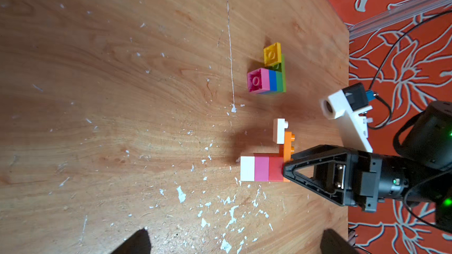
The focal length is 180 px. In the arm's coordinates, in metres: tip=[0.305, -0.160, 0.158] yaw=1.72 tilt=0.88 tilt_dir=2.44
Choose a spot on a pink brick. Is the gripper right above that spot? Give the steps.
Pink brick: pixel (258, 79)
Going straight down, the gripper lands at: (152, 192)
Offset right in the picture ≈ 0.152 m
Offset up in the picture ≈ 0.152 m
Picture right, in the arm's axes = (cos(yaw), sin(yaw)) = (cos(1.72), sin(1.72)) = (-0.149, 0.989)
Picture up, in the arm's axes = (-sin(yaw), cos(yaw)) = (-0.989, -0.149)
Move = offset right * picture right + offset up * picture up = 0.152 * (-0.149, 0.989) + 0.152 * (-0.989, -0.149) = (-0.173, 0.128) m
New position = tip + move = (0.305, -0.160) + (-0.173, 0.128) = (0.132, -0.032) m
Length of the move = sqrt((-0.173)^2 + 0.128^2) = 0.215 m
Lined up (within 0.02 m)? 0.215 >= 0.02, so no
